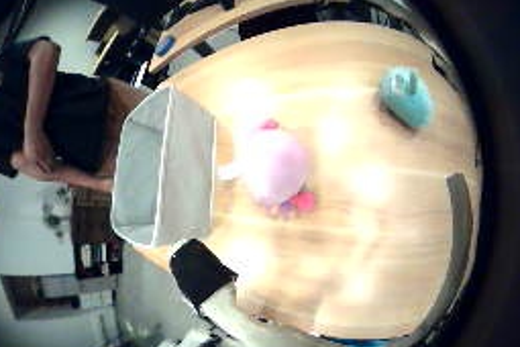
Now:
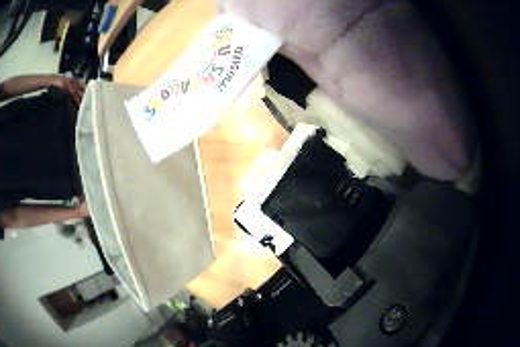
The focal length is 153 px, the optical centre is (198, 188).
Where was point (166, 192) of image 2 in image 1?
[193, 163]
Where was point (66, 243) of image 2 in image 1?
[46, 234]
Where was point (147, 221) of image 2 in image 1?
[180, 173]
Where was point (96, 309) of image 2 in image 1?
[54, 310]
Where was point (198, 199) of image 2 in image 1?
[209, 179]
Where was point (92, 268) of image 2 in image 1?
[63, 268]
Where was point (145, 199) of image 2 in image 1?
[183, 159]
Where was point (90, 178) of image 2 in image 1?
[126, 153]
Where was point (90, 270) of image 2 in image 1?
[61, 269]
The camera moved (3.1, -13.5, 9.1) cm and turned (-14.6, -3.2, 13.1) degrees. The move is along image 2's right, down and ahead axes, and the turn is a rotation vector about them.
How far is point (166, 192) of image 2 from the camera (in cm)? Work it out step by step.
In image 1: (193, 163)
Lens distortion: small
Without the rotation = (193, 163) rotated by (14.6, 3.2, -13.1) degrees = (191, 122)
Shift in y = 122 - 192 = -70 px
Pixels from centre = 122 - 188 = -66 px
Depth = (focal length × move down - pixels from centre × move ahead) / shift = (153 × (-13.5) - (-66) × 9.1) / (-70) = (-2065.5 - (-600.6)) / (-70) = -1464.9 / (-70) = 20.9 cm
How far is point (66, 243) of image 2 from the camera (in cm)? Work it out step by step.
In image 1: (46, 234)
Lens distortion: too large to triangulate
Depth by eye ≈ 170.5 cm
